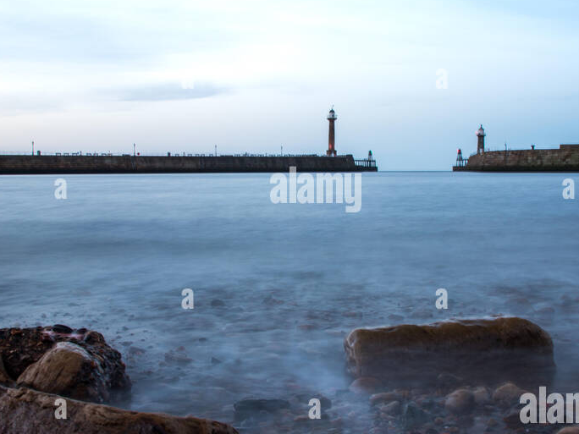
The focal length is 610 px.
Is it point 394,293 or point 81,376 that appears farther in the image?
point 394,293

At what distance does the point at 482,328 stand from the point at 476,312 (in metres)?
2.39

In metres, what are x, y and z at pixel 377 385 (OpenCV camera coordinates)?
(0.66, 1.26, 4.54)

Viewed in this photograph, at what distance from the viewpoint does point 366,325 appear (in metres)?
6.59

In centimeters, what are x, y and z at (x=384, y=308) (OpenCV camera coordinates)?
(117, 112, 744)

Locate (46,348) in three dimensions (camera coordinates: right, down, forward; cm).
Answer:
(-175, 95, 450)

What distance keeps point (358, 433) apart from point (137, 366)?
2212mm

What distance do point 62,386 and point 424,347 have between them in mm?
2638

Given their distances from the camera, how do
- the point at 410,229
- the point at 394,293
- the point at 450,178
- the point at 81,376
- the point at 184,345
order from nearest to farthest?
1. the point at 81,376
2. the point at 184,345
3. the point at 394,293
4. the point at 410,229
5. the point at 450,178

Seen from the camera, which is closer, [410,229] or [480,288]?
[480,288]

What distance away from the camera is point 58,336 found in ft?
15.2

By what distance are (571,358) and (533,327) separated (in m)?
0.51

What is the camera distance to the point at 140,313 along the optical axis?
724 centimetres

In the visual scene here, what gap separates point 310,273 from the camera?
1004 centimetres

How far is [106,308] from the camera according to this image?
7540mm

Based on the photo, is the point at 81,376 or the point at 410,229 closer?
the point at 81,376

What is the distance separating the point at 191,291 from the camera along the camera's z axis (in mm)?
8446

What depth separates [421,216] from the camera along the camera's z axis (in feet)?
68.2

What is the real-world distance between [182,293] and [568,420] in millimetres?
5641

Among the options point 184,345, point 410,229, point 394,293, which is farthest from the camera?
point 410,229

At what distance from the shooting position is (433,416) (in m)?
3.92

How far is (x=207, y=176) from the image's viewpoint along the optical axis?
80.1 meters

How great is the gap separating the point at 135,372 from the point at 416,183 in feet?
191
